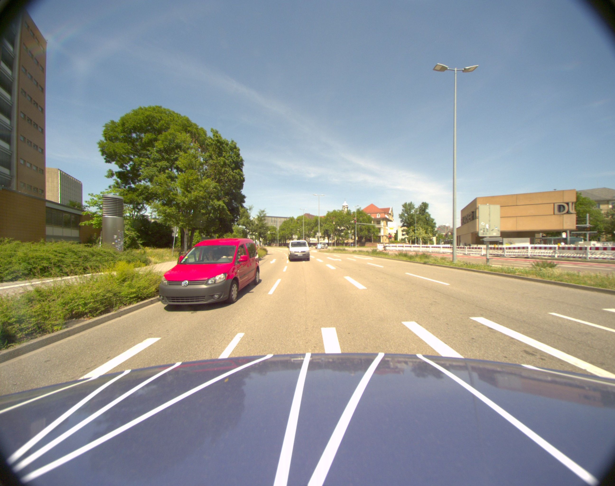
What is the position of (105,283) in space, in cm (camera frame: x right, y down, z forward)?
(-577, 108, 615)

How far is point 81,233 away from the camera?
74.6 ft

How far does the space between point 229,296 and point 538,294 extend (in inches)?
350

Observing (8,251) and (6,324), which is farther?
(8,251)

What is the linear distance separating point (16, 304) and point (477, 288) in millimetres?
11665

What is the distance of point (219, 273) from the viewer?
5.55 meters

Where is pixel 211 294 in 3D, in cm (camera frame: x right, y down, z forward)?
(-226, 114, 504)

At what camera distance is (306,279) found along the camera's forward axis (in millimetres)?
10185

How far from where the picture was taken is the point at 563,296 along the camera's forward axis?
6078 millimetres

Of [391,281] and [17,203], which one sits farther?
[17,203]

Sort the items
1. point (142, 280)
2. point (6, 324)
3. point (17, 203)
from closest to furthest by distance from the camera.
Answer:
point (6, 324), point (142, 280), point (17, 203)

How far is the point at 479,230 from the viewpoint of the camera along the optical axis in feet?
35.8

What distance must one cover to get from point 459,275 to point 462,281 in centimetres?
155

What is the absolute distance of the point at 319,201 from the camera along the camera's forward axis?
1875 inches

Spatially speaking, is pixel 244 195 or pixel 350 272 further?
pixel 244 195

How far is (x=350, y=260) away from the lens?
20.0 meters

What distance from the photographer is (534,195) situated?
26743mm

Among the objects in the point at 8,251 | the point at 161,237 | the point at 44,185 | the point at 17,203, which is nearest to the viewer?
the point at 8,251

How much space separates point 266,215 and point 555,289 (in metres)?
29.5

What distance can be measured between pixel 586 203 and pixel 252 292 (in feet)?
403

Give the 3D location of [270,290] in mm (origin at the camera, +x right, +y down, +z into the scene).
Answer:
(-1395, 1663, 7959)

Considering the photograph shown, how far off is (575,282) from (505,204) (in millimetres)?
27029

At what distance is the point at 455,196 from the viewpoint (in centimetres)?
1316
